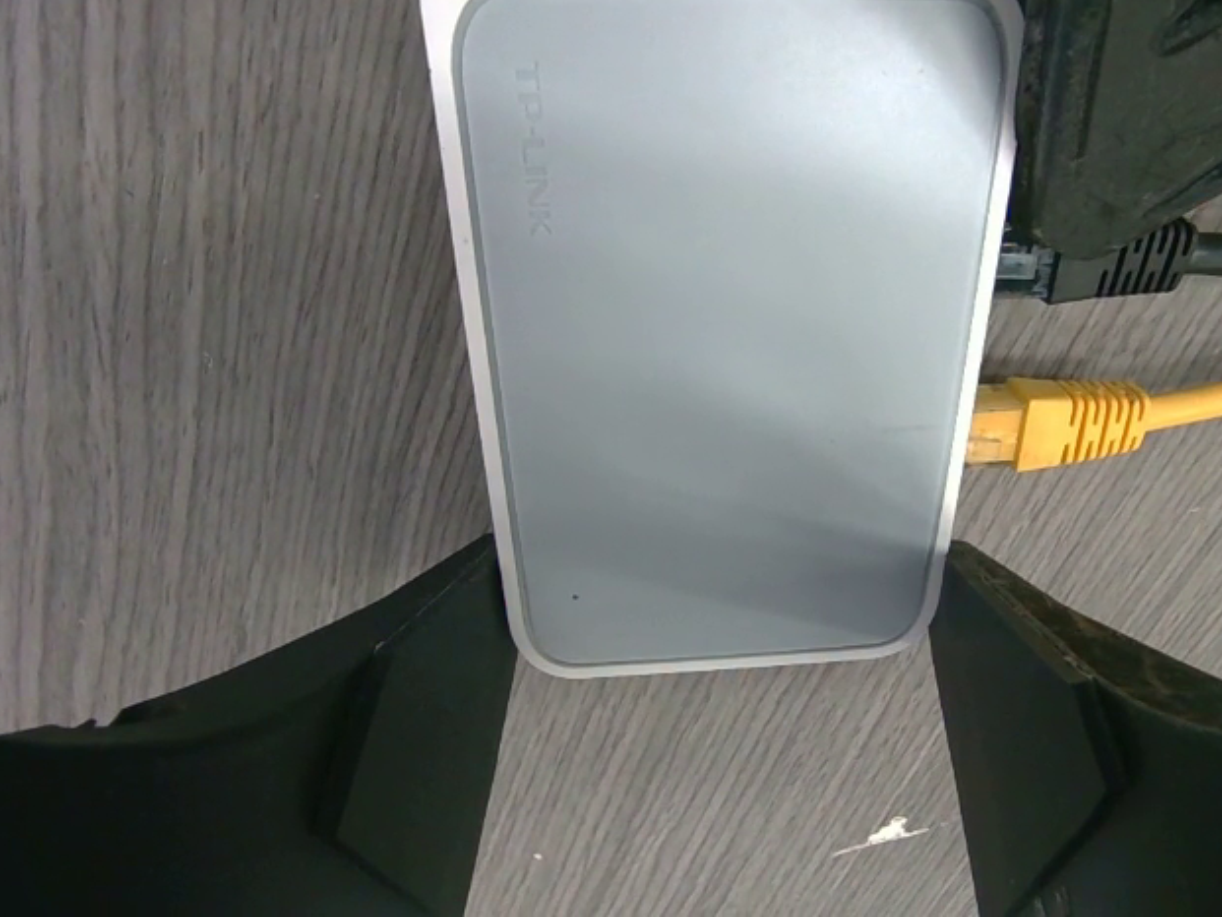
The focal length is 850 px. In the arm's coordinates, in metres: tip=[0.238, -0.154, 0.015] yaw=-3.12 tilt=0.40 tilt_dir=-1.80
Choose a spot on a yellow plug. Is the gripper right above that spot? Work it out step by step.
Yellow plug: at (1051, 424)
Going straight down, the gripper lands at: (717, 550)
Offset right in the picture ≈ 0.053 m
Offset up in the picture ≈ 0.027 m
Picture right, in the arm's axes = (cos(yaw), sin(yaw)) = (cos(-3.12), sin(-3.12)) = (-1.000, -0.022)
Picture up, in the arm's axes = (-sin(yaw), cos(yaw)) = (0.022, -1.000)
Move = offset right * picture right + offset up * picture up = 0.053 * (-1.000, -0.022) + 0.027 * (0.022, -1.000) = (-0.052, -0.028) m
New position = tip + move = (0.238, -0.154) + (-0.052, -0.028) = (0.186, -0.182) m
Length of the move = sqrt((-0.052)^2 + (-0.028)^2) = 0.059 m
Lined up (within 0.02 m)? 0.059 >= 0.02, so no
